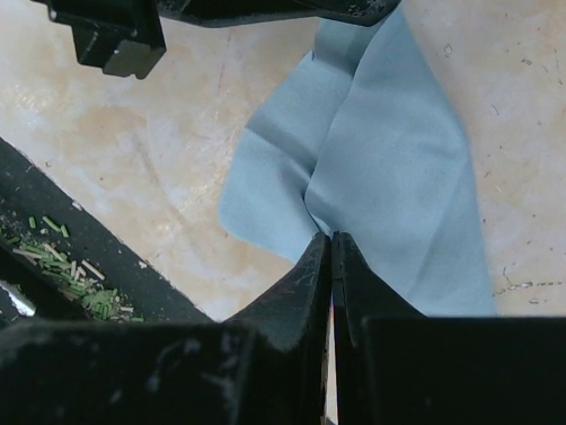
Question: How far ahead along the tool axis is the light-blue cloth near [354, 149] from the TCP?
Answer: Around 2.9 centimetres forward.

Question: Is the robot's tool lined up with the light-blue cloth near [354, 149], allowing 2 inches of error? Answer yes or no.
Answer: Yes.

